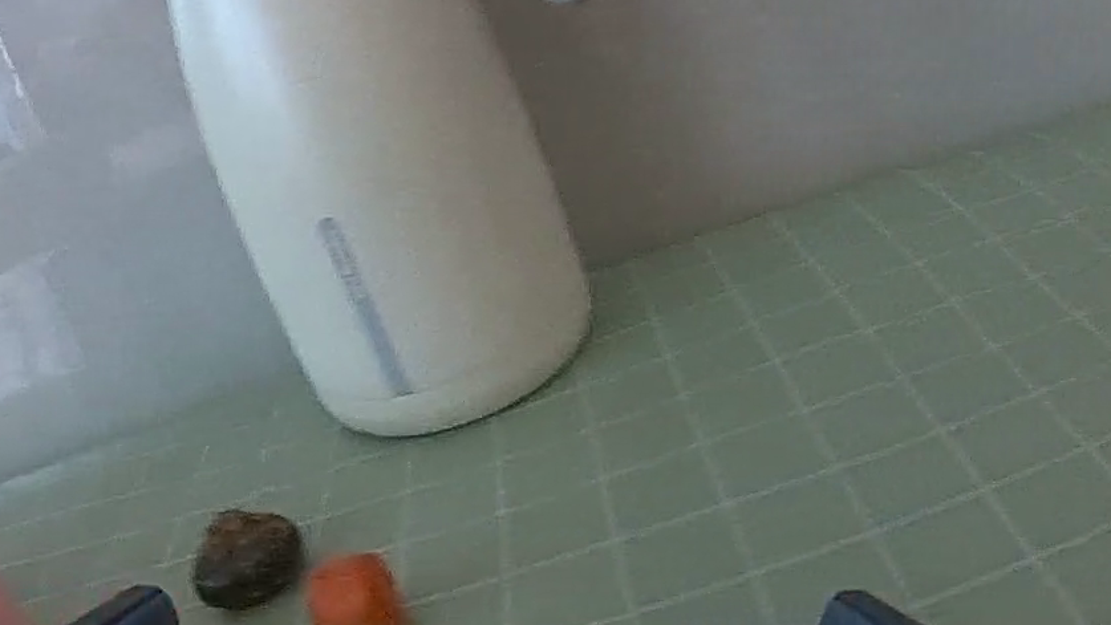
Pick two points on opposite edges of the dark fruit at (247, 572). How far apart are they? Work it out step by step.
Actual size ≈ 3.7 cm
Edges: (243, 611), (254, 511)
Apparent size = √((254 - 243)² + (611 - 511)²) = 101 px
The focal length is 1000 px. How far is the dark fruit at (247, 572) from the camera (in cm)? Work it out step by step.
Distance = focal length · actual size / apparent size = 1000 · 3.7 / 101 = 36.6 cm
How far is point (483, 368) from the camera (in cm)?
39.5
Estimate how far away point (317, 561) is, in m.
0.36
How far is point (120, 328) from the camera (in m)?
0.53
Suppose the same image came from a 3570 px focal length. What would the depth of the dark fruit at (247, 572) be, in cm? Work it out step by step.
Distance = focal length · actual size / apparent size = 3570 · 3.7 / 101 = 130.8 cm
